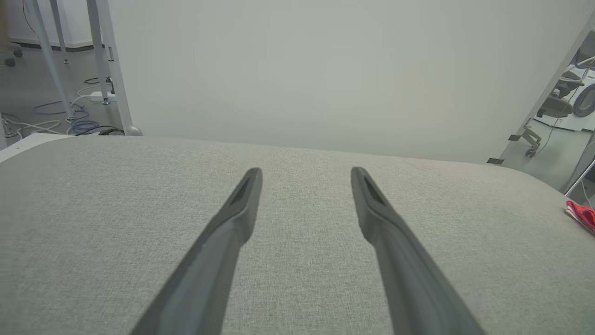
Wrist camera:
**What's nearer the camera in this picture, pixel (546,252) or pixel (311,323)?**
Pixel (311,323).

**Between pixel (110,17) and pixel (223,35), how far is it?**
26.3 cm.

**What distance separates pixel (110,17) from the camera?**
50.5 cm.

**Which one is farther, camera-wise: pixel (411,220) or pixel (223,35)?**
Pixel (223,35).

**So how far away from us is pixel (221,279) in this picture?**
6.5 cm.

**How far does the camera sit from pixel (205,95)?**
61.2 cm.

